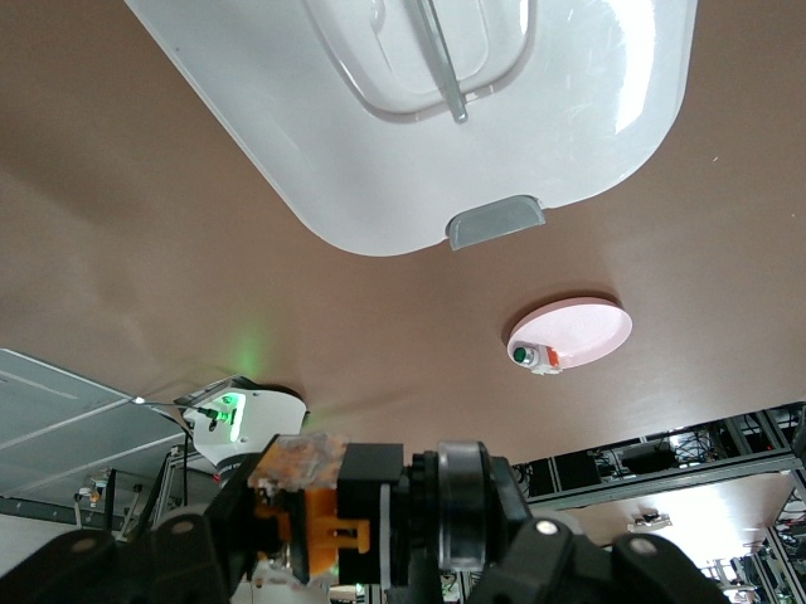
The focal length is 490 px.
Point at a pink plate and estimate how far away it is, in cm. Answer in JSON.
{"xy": [583, 327], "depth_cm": 72.2}
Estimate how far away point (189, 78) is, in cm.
23.6
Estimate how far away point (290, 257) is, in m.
0.561
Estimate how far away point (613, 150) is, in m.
0.284
